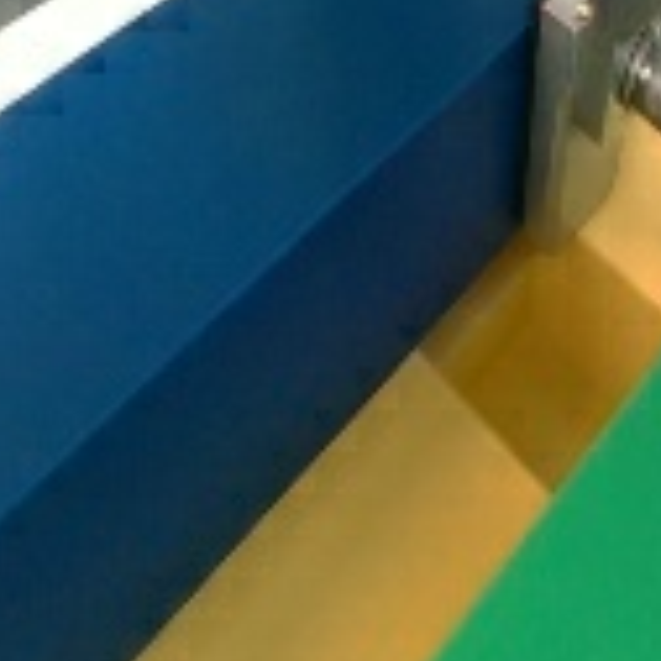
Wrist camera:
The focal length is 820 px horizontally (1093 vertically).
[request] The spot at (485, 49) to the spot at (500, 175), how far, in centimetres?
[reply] Just about 2.0 centimetres.
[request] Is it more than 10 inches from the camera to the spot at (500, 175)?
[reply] no
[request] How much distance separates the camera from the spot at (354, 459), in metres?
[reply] That's 0.121 metres.
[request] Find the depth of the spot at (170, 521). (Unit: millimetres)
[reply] Maybe 109 millimetres.
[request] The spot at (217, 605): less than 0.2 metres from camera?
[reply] yes
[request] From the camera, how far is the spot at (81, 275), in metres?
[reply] 0.101 metres from the camera.
